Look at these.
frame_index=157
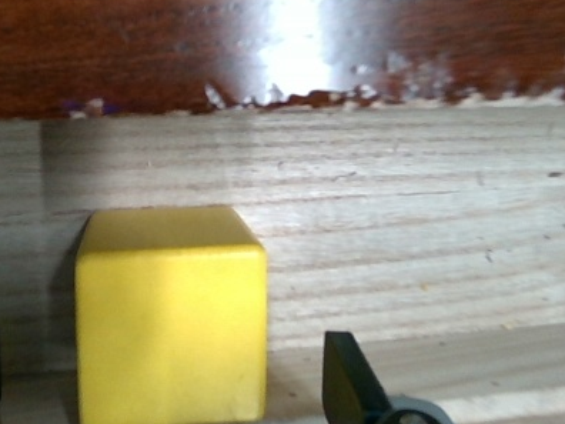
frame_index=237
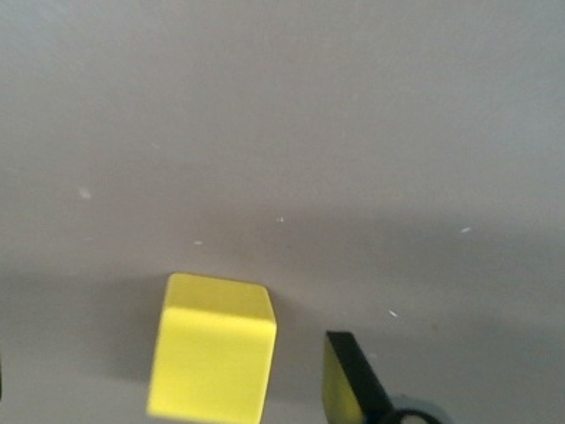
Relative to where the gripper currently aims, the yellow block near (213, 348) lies 1.6 cm right and 3.7 cm down.
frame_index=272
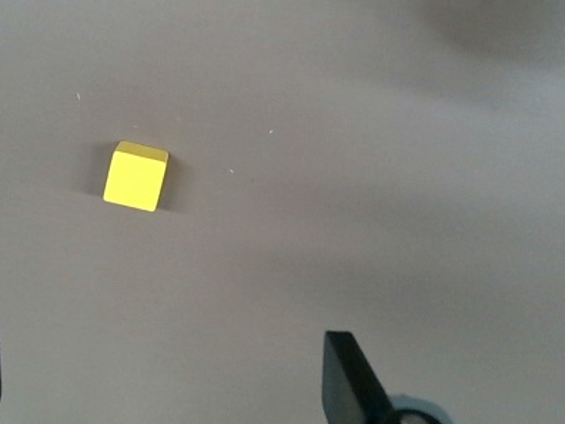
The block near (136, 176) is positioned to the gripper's left.
